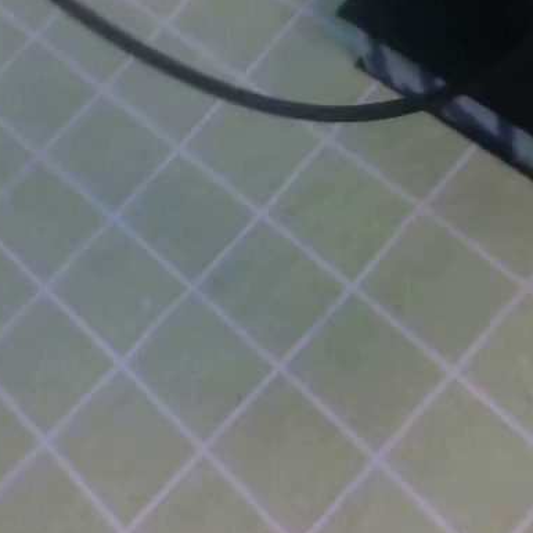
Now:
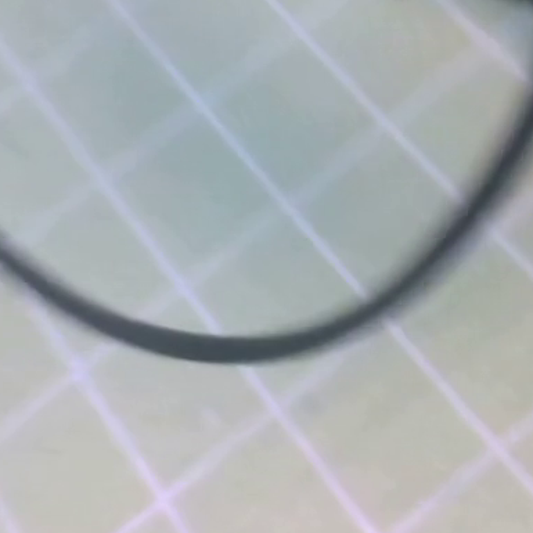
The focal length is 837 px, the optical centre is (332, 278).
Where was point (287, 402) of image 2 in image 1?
[201, 281]
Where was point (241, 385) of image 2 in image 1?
[167, 276]
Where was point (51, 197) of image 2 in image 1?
[12, 167]
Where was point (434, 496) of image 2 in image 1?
[310, 325]
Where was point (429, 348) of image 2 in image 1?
[298, 226]
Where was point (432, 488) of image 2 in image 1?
[309, 320]
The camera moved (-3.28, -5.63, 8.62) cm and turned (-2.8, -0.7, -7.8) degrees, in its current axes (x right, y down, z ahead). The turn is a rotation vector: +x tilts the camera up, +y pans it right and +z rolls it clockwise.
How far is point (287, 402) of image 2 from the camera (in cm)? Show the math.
Match in image 1: (201, 281)
Lens distortion: small
Corrected for the turn = (201, 281) rotated by (2.8, 0.7, 7.8) degrees = (215, 223)
Parallax in y = 223 − 402 = -179 px
Pixels from centre = 223 − 278 = -55 px
Depth = (focal length × move down − pixels from centre × move ahead) ÷ parallax = (837 × (-5.63) − (-55) × 8.62) ÷ (-179) = (-4712.31 − (-474.1)) ÷ (-179) = -4238.21 ÷ (-179) = 23.7 cm
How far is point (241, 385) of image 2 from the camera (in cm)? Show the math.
Match in image 1: (167, 276)
Lens distortion: small
Corrected for the turn = (167, 276) rotated by (2.8, 0.7, 7.8) degrees = (182, 214)
Parallax in y = 214 − 385 = -171 px
Pixels from centre = 214 − 278 = -64 px
Depth = (focal length × move down − pixels from centre × move ahead) ÷ parallax = (837 × (-5.63) − (-64) × 8.62) ÷ (-171) = (-4712.31 − (-551.68)) ÷ (-171) = -4160.63 ÷ (-171) = 24.3 cm
